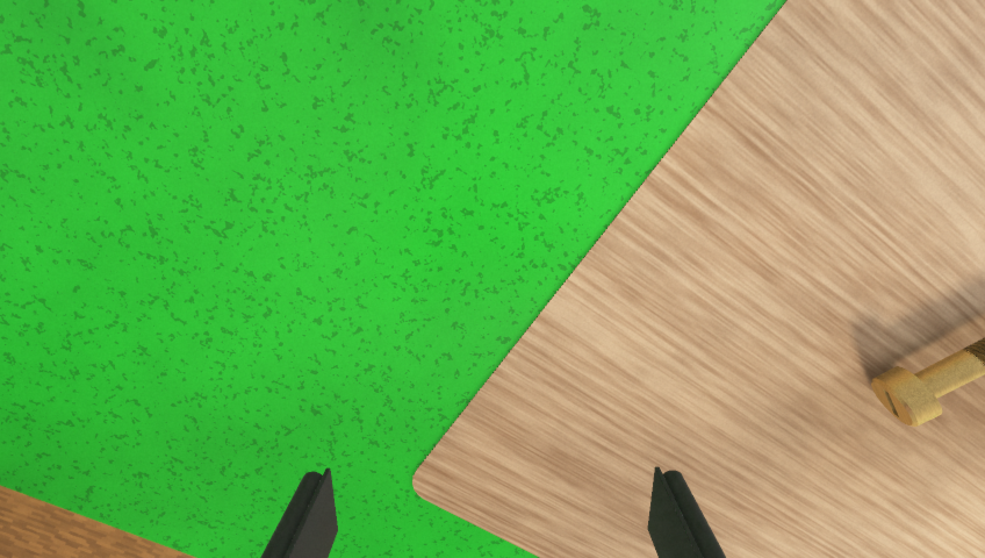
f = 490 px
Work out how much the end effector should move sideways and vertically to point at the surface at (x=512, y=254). 0.7 cm to the right, 4.0 cm up
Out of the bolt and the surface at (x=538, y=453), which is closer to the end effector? the surface at (x=538, y=453)
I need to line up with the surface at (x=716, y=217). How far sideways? 7.2 cm to the right
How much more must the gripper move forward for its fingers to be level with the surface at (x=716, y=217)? 6.6 cm
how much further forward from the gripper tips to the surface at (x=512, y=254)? 6.5 cm
